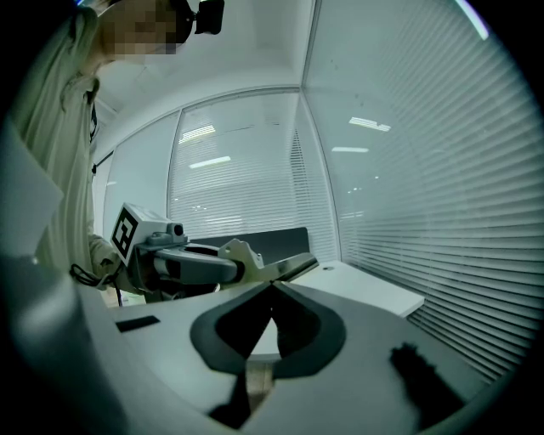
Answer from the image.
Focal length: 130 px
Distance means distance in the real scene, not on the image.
point-to-point distance the spot at (286,106)–the spot at (342,214): 41.7 in
point-to-point distance the spot at (200,199)–the spot at (198,262): 35.8 in
point-to-point distance the spot at (178,280)–the spot at (266,186): 31.9 in
viewer distance to the spot at (286,106): 37.8 in
which nearer the spot at (198,262) or the spot at (331,211): the spot at (198,262)
depth of the spot at (342,214): 30.0 in
more distant of the spot at (200,199) / the spot at (178,280): the spot at (200,199)
